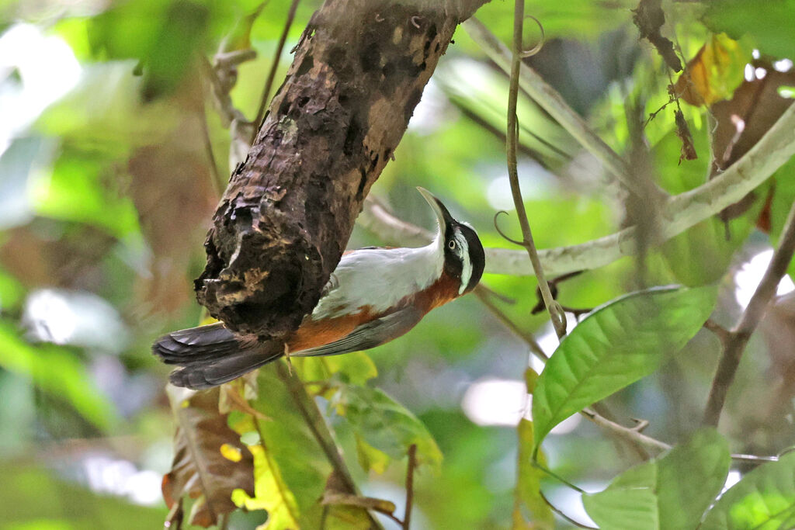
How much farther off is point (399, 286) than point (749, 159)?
Around 10.5 cm
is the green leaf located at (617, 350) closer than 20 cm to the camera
No
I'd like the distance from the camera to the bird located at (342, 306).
Around 60.4 cm
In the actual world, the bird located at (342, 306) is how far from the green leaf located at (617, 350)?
Around 18.0 cm
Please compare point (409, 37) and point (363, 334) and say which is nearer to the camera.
Point (409, 37)
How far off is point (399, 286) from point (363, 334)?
Around 4.6 cm
